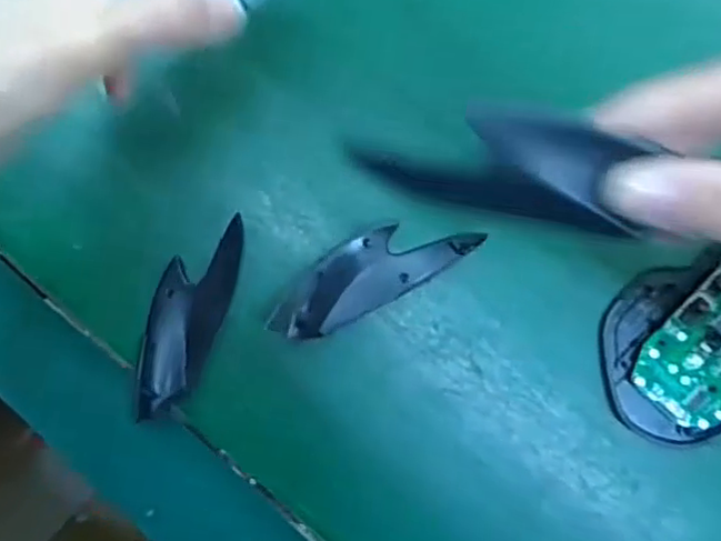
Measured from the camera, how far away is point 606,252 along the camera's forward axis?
339 mm

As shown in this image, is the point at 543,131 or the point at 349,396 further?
the point at 349,396

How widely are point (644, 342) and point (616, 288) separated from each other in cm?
2.6

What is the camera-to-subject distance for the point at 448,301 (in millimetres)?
330

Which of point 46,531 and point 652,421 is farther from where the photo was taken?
point 46,531

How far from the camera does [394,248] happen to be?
32.7 cm

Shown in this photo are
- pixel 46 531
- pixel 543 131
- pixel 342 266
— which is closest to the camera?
pixel 543 131

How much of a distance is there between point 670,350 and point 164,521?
0.239 m

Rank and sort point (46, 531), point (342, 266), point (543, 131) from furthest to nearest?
point (46, 531) > point (342, 266) > point (543, 131)

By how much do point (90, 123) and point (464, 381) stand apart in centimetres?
21.7

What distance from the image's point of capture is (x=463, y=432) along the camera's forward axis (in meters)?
0.342

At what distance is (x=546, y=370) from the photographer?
1.111 ft

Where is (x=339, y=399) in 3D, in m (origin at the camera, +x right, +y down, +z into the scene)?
(-0.011, 0.062, 0.347)

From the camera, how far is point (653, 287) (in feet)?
1.118

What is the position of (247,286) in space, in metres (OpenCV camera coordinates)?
(-0.054, 0.007, 0.329)

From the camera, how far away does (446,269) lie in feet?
1.078

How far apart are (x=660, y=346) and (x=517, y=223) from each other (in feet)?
0.263

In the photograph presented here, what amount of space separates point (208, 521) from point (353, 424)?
8.3cm

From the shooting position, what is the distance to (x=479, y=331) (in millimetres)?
331

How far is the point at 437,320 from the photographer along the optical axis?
33.2cm

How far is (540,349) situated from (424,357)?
5.1 cm

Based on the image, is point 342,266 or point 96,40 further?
point 342,266

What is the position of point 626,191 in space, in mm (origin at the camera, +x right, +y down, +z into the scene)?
(67, -21, 195)
